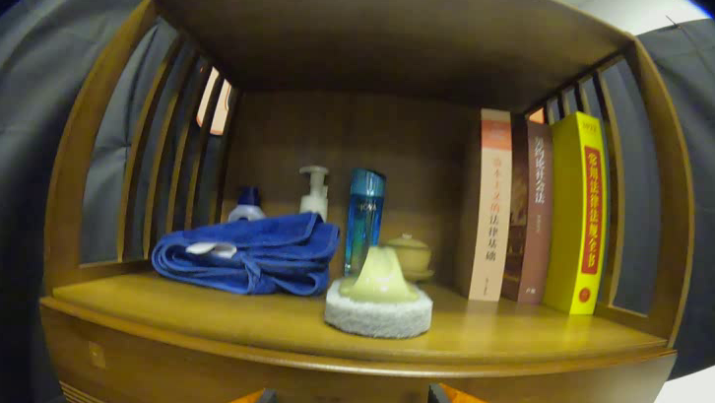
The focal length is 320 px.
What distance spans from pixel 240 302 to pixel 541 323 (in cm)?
28.6

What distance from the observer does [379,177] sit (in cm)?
51.7

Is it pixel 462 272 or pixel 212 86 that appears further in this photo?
pixel 212 86

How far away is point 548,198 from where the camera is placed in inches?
15.25

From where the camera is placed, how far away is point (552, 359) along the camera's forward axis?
0.545 ft

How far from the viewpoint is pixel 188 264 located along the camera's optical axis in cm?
30.9

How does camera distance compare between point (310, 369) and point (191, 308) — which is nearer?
point (310, 369)

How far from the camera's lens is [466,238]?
0.460 metres

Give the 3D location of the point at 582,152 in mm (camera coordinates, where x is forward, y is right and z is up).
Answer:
(337, 282, 90)

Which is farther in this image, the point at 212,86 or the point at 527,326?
the point at 212,86

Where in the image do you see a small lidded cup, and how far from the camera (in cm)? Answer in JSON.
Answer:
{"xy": [411, 254], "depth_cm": 47.1}

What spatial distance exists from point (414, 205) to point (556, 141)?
0.284m

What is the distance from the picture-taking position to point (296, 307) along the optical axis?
262 mm

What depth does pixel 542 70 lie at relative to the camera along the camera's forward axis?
418mm

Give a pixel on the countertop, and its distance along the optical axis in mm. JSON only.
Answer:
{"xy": [499, 332], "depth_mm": 222}

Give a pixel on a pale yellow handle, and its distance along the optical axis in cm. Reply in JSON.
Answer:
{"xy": [379, 295], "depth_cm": 21.3}

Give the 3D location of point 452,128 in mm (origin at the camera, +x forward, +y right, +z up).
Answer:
(602, 182, 170)

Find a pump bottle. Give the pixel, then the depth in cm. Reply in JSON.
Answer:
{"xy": [313, 192], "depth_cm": 54.7}

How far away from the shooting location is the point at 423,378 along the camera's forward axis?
14.9cm

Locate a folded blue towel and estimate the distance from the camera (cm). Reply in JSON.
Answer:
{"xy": [247, 251], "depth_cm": 31.4}

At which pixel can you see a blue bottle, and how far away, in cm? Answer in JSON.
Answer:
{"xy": [363, 215], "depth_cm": 50.9}

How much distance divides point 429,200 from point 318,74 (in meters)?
0.335

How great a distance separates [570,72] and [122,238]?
680 millimetres
